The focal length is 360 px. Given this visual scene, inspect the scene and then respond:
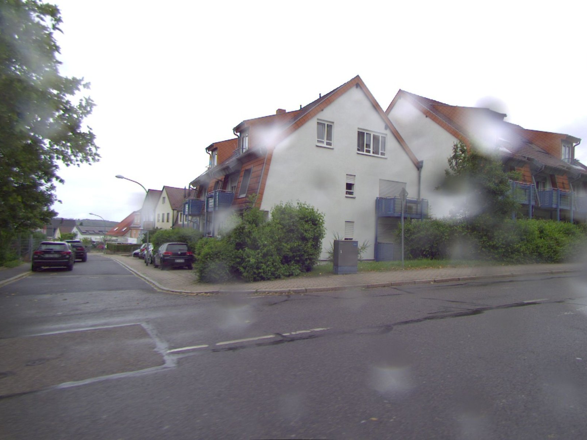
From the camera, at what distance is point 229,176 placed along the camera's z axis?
25.2 metres

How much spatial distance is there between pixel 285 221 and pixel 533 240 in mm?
13058

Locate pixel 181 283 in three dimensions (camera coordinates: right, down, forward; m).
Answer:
(-3.61, 1.98, 11.67)

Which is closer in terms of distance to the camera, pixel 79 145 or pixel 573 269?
pixel 79 145

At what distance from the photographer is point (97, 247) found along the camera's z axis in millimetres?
59515

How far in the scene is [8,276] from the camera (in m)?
13.8

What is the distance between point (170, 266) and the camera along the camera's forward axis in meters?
20.9

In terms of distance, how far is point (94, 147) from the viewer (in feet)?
31.6

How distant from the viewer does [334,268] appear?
1213 centimetres

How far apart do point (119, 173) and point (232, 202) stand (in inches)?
318

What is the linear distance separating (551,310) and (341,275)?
18.2ft

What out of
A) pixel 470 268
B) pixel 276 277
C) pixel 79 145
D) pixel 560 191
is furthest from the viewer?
pixel 560 191

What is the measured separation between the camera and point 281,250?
39.2ft

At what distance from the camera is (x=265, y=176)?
1945 cm

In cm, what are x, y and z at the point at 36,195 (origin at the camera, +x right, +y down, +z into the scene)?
(-888, -79, 1251)

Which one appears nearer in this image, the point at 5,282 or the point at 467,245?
the point at 5,282

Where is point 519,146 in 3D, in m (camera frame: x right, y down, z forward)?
(16.10, -5.03, 25.70)

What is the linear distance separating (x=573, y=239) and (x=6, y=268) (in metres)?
28.3

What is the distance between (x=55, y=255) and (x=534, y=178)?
101 feet

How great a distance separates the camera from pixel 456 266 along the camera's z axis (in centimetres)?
1426

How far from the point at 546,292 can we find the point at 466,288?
5.97 ft

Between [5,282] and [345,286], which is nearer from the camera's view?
[345,286]

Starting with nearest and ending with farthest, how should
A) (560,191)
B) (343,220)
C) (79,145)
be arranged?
1. (79,145)
2. (343,220)
3. (560,191)
